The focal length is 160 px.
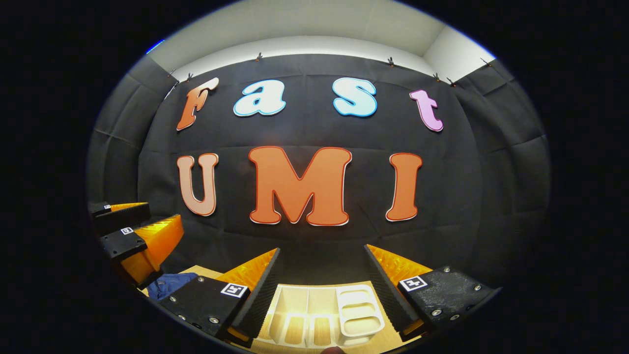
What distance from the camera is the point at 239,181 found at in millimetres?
529

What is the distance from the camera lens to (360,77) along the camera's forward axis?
0.550 meters

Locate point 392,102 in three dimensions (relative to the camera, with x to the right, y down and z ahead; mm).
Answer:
(335, -383, 543)

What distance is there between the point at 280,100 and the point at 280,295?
0.770 meters

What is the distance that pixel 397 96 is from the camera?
547mm

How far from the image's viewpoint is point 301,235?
0.527m

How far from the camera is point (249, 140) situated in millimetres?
529

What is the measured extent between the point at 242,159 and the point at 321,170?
288 millimetres

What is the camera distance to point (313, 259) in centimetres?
53.2

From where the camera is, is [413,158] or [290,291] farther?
[413,158]

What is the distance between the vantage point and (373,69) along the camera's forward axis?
55.3cm

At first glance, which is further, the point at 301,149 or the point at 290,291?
the point at 301,149

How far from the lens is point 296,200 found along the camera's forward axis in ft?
1.692

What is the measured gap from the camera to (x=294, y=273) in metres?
0.544

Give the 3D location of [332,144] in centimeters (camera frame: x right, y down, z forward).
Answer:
(6.0, -14.1, 52.2)

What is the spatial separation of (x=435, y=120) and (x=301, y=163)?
26.55 inches

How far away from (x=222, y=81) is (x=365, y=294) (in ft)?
3.709

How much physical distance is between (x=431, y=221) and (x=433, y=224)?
0.025 m

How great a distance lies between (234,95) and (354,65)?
58.8 centimetres

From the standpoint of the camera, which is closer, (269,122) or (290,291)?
(290,291)

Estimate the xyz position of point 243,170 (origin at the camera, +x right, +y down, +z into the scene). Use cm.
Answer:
(-26.0, -4.3, 52.8)
